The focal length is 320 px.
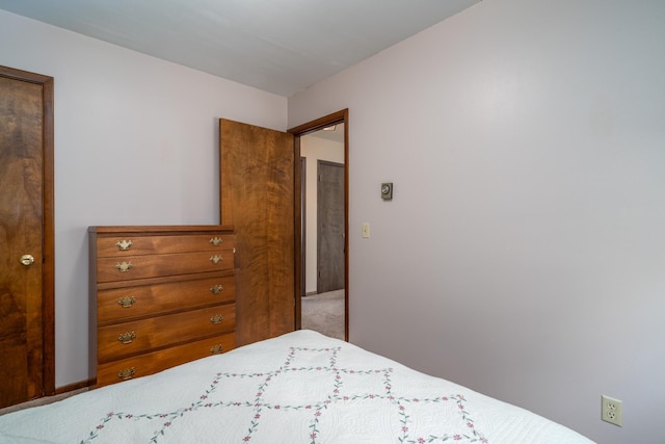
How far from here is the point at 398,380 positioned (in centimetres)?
112

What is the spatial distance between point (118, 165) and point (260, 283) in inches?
59.5

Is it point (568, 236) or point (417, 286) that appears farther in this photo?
point (417, 286)

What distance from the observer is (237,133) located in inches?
116

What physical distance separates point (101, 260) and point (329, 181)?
144 inches

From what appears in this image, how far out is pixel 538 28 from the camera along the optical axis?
66.9 inches

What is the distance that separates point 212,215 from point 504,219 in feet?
7.67

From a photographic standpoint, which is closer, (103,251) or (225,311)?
(103,251)

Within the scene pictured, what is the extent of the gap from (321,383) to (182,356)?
1630 mm

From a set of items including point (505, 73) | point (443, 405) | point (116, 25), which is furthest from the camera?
point (116, 25)

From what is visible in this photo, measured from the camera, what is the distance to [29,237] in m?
2.12

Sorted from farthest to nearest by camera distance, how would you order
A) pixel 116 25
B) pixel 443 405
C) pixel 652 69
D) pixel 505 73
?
pixel 116 25, pixel 505 73, pixel 652 69, pixel 443 405

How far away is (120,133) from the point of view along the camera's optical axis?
2.45 metres

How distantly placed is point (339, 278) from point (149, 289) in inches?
139

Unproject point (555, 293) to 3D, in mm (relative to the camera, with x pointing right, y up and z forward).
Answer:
(1132, -364, 1650)

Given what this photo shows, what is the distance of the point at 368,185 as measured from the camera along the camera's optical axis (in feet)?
8.55

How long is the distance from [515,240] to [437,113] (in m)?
0.94

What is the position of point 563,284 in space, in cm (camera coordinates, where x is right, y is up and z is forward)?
(115, -31, 162)

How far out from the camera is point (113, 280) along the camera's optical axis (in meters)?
2.04

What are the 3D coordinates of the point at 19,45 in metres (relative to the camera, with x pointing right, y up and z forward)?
(-2.01, 1.13, 2.08)

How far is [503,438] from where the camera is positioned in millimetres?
827

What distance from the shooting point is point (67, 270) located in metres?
2.25

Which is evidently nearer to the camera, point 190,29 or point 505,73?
point 505,73
